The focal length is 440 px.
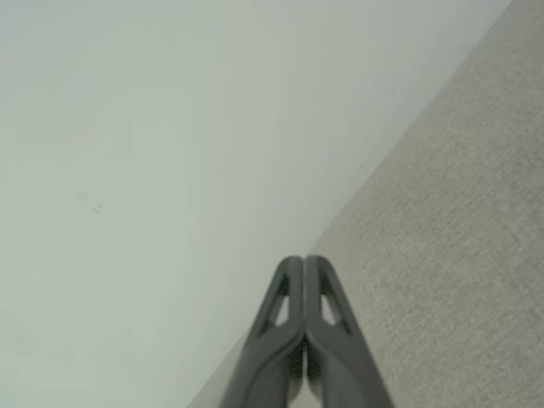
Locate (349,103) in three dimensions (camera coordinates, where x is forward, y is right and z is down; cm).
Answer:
(59.3, 10.4, -13.3)

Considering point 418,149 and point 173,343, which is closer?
point 418,149

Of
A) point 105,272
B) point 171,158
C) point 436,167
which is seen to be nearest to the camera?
point 436,167

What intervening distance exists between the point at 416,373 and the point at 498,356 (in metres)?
0.052

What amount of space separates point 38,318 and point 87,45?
50.0 centimetres

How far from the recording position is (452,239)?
255 mm

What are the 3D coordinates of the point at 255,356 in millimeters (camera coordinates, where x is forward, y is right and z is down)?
(75, -3, 27)

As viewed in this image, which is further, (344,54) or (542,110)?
(344,54)

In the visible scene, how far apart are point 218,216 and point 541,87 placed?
0.500 meters

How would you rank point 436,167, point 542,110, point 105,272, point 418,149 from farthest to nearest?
1. point 105,272
2. point 418,149
3. point 436,167
4. point 542,110

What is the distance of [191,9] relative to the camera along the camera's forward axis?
55.7cm

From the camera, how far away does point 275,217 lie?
2.221ft

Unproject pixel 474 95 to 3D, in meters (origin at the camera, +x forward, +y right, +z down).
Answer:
(0.324, 0.151, -0.081)

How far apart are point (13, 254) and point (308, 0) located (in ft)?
1.978

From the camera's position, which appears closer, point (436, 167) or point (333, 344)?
point (333, 344)

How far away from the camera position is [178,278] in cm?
74.1

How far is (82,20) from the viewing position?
0.570 meters

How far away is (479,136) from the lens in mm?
287

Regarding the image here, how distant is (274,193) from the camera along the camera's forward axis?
0.659m

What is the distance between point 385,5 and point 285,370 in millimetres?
552

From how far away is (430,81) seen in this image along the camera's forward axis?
57.2cm

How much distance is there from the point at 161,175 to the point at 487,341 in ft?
1.782

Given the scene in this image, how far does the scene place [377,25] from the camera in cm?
54.9
